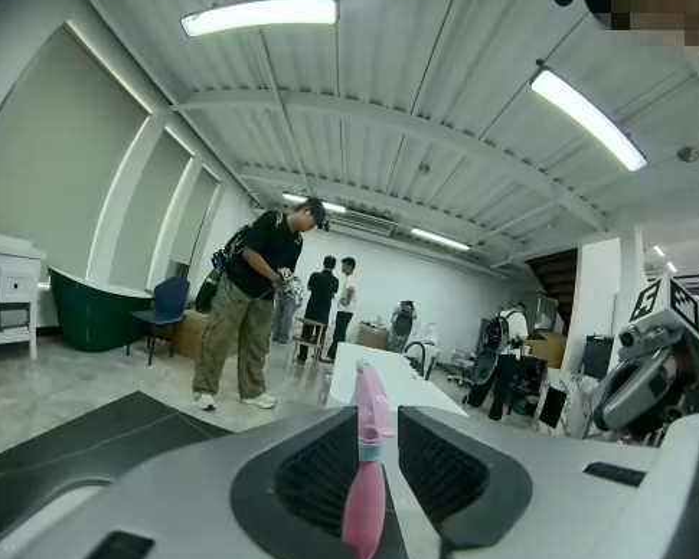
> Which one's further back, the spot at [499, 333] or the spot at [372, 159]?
spot at [372, 159]
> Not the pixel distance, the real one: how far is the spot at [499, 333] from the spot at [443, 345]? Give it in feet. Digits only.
7.9
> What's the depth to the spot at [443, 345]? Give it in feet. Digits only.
15.7
